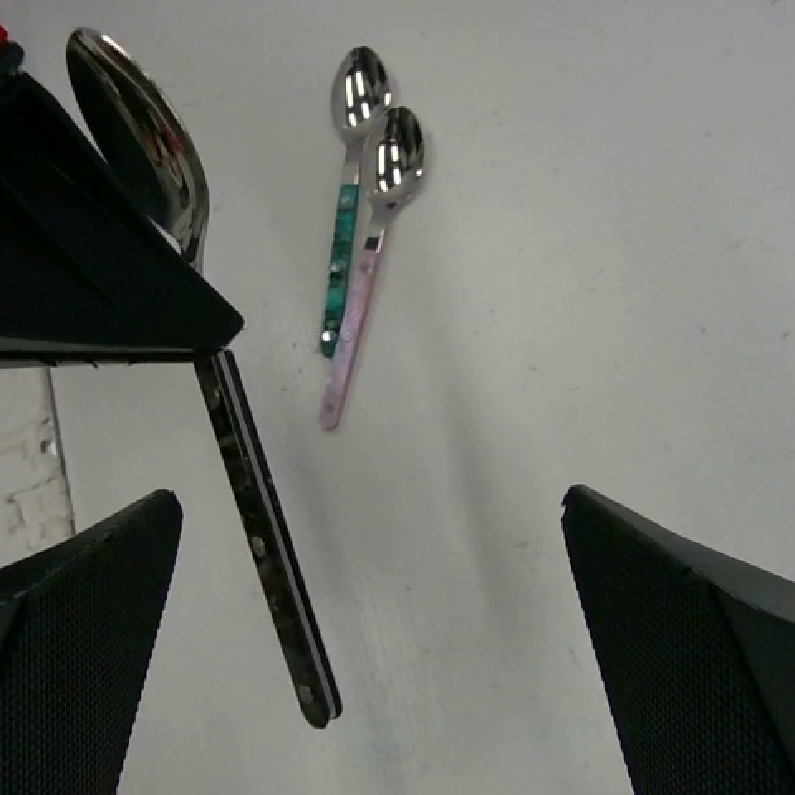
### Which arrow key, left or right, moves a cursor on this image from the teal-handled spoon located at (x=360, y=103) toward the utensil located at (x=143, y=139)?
left

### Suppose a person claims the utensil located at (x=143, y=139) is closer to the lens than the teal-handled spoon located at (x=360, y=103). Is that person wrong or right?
right

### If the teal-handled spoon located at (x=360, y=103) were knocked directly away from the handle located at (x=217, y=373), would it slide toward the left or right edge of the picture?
right

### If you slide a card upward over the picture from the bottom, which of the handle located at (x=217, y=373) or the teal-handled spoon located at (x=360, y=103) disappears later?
the teal-handled spoon

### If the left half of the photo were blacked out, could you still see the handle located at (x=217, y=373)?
no

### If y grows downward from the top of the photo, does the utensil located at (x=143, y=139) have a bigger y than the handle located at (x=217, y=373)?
no

